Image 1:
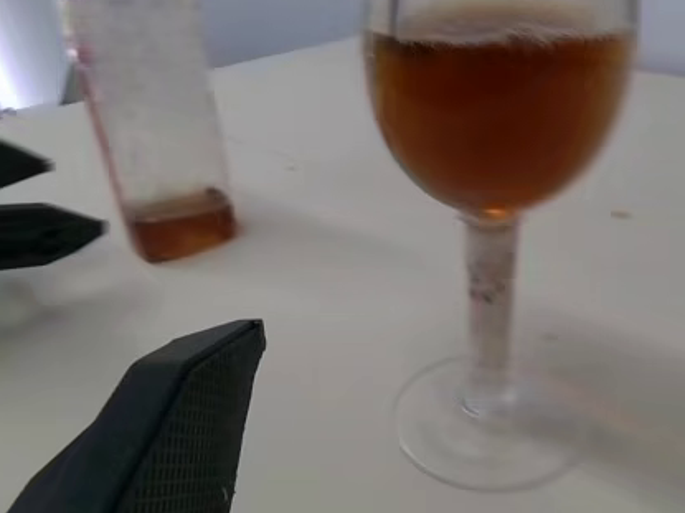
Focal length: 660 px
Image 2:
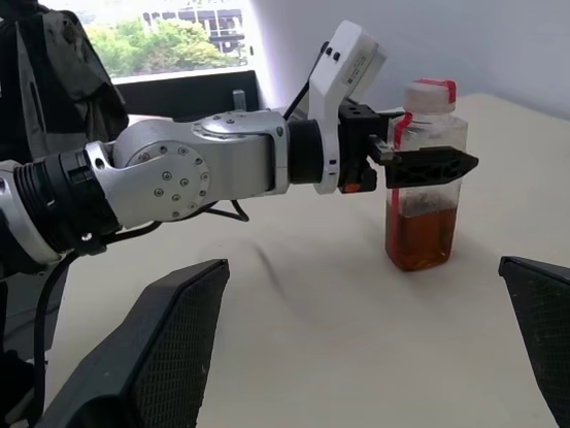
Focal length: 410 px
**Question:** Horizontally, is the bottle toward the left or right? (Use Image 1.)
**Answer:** left

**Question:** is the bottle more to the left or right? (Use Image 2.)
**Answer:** right

